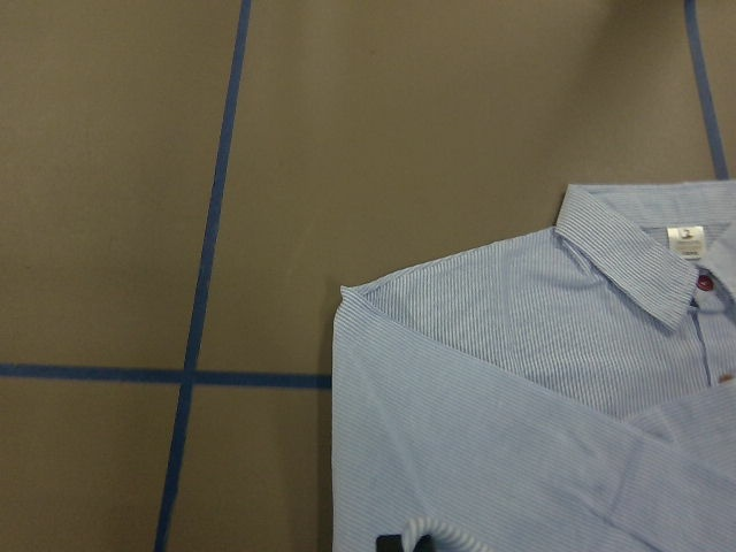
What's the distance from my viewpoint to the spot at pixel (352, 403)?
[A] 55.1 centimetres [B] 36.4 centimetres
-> [B]
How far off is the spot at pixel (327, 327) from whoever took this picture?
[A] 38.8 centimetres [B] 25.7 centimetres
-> [A]
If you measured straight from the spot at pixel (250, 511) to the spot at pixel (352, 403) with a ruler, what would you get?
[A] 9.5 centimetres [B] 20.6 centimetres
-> [A]
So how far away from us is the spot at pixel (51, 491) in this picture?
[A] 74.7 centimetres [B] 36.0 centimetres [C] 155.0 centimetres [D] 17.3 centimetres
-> [B]
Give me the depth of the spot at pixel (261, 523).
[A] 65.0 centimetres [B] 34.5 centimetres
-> [B]
